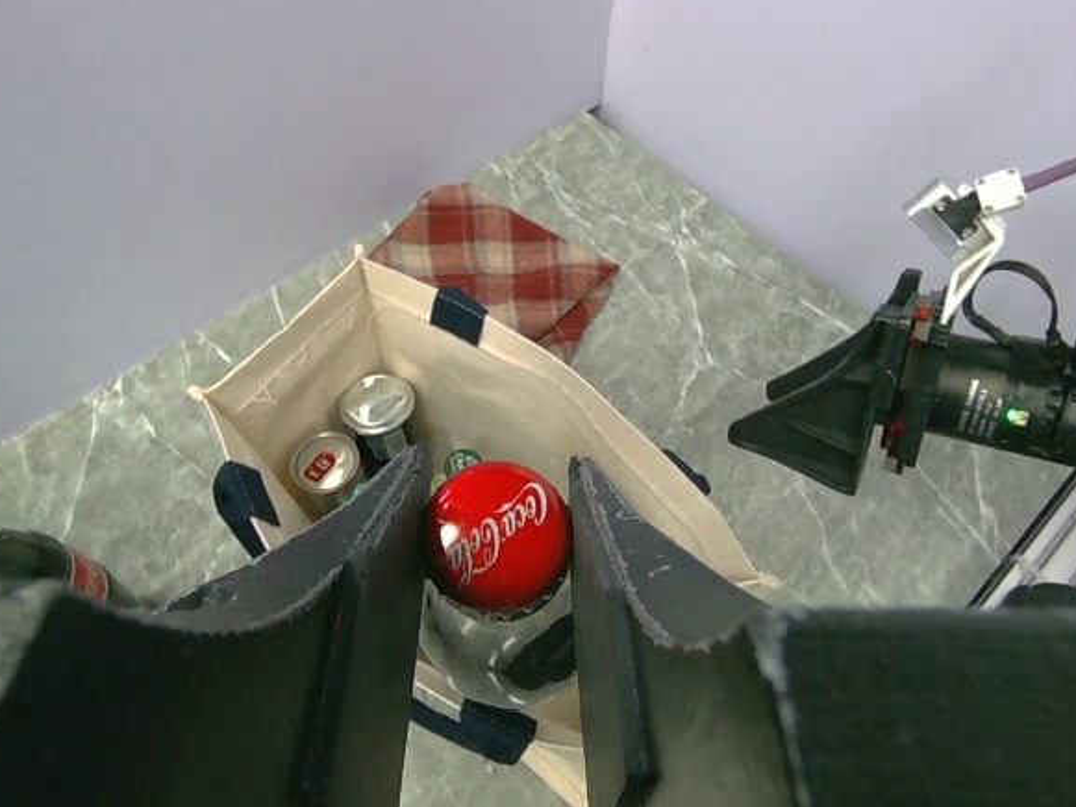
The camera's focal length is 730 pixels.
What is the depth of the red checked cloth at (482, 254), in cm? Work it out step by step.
True size: about 23.0 cm
Opposite edges: (410, 217), (596, 314)
Size in the image = sqrt((596 - 410)^2 + (314 - 217)^2) = 210 px
Distance = focal length * true size / size in the image = 730 * 23.0 / 210 = 80.0 cm
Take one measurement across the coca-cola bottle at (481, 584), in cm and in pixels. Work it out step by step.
True size: about 1.6 cm
Opposite edges: (426, 584), (569, 584)
Size in the image = 569 - 426 = 143 px
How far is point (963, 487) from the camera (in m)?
0.692
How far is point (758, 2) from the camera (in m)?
0.725
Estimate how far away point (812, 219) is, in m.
0.825
